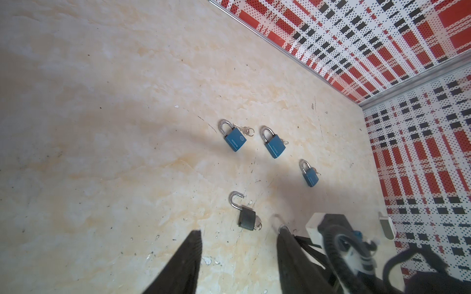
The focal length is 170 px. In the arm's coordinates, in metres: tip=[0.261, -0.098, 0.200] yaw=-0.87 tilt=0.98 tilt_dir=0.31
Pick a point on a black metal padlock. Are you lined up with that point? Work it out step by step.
Black metal padlock: at (247, 216)
Spot straight below the gripper: (173, 230)
Offset right in the picture ≈ 0.125 m
Offset up in the picture ≈ 0.018 m
Picture right, in the arm's axes = (cos(yaw), sin(yaw)) = (cos(-0.87), sin(-0.87)) = (0.645, -0.764)
Picture up, in the arm's axes = (-sin(yaw), cos(yaw)) = (0.764, 0.645)
Move = offset right * picture right + offset up * picture up = 0.125 * (0.645, -0.764) + 0.018 * (0.764, 0.645) = (0.094, -0.084) m
Target = tip + move = (0.261, -0.098) + (0.094, -0.084) = (0.355, -0.182) m
Distance to move = sqrt(0.094^2 + (-0.084)^2) = 0.126 m
Lined up (within 0.02 m)? 0.126 >= 0.02, so no
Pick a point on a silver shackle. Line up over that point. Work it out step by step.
Silver shackle: at (223, 121)
Spot straight below the gripper: (173, 230)
Offset right in the picture ≈ 0.071 m
Offset up in the picture ≈ 0.191 m
Picture right, in the arm's axes = (cos(yaw), sin(yaw)) = (cos(-0.87), sin(-0.87)) = (0.645, -0.764)
Picture up, in the arm's axes = (-sin(yaw), cos(yaw)) = (0.764, 0.645)
Move = offset right * picture right + offset up * picture up = 0.071 * (0.645, -0.764) + 0.191 * (0.764, 0.645) = (0.192, 0.069) m
Target = tip + move = (0.261, -0.098) + (0.192, 0.069) = (0.453, -0.029) m
Distance to move = sqrt(0.192^2 + 0.069^2) = 0.204 m
Lined up to begin with (within 0.02 m)? 0.204 >= 0.02, so no
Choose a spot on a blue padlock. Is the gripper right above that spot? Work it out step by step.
Blue padlock: at (273, 144)
Spot straight below the gripper: (173, 230)
Offset right in the picture ≈ 0.196 m
Offset up in the picture ≈ 0.166 m
Picture right, in the arm's axes = (cos(yaw), sin(yaw)) = (cos(-0.87), sin(-0.87)) = (0.645, -0.764)
Picture up, in the arm's axes = (-sin(yaw), cos(yaw)) = (0.764, 0.645)
Move = offset right * picture right + offset up * picture up = 0.196 * (0.645, -0.764) + 0.166 * (0.764, 0.645) = (0.253, -0.043) m
Target = tip + move = (0.261, -0.098) + (0.253, -0.043) = (0.514, -0.141) m
Distance to move = sqrt(0.253^2 + (-0.043)^2) = 0.257 m
Lined up (within 0.02 m)? 0.257 >= 0.02, so no
